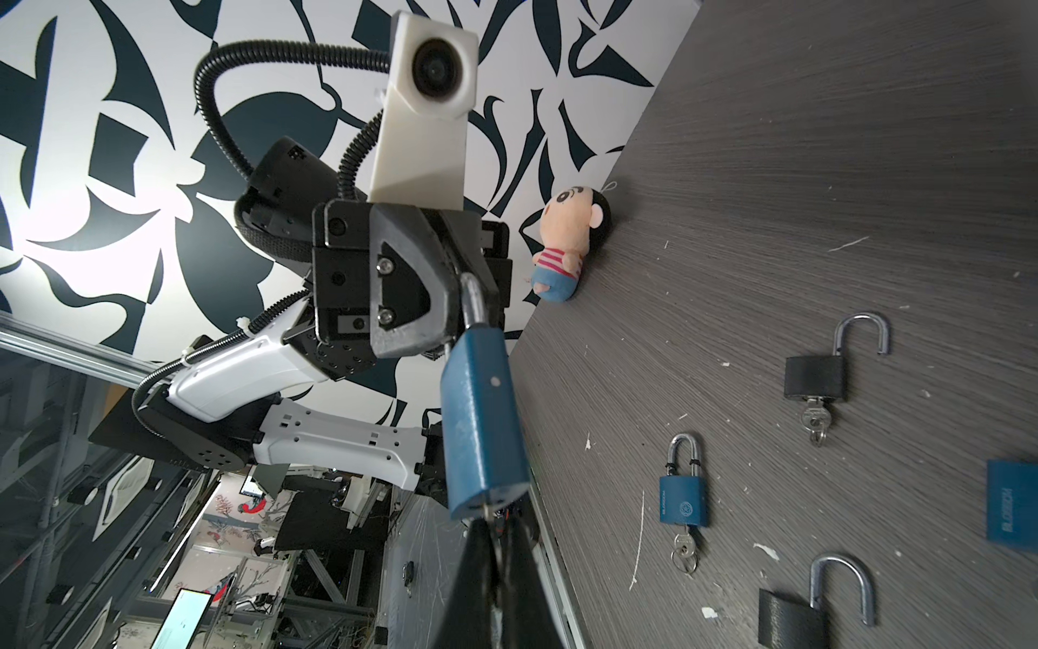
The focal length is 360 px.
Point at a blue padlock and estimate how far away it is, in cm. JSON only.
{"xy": [683, 490], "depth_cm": 29.5}
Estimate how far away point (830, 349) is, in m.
0.254
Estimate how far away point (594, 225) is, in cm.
52.8
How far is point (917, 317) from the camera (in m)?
0.221
